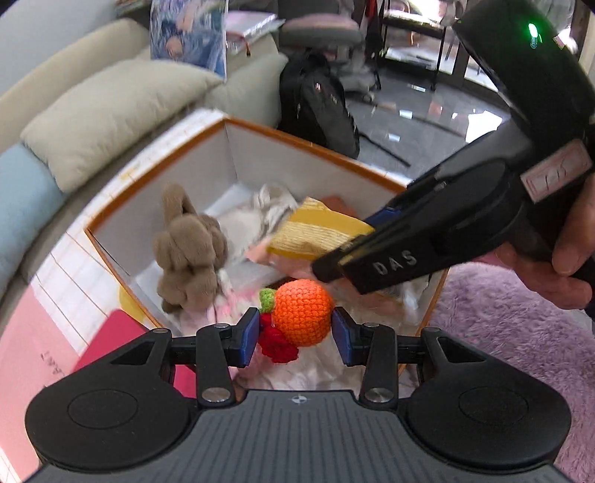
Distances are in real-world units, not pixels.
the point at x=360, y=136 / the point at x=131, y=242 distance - 42.8 inches.
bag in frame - Yes.
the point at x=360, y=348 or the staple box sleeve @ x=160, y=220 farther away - No staple box sleeve in this image.
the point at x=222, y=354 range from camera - 3.2 inches.
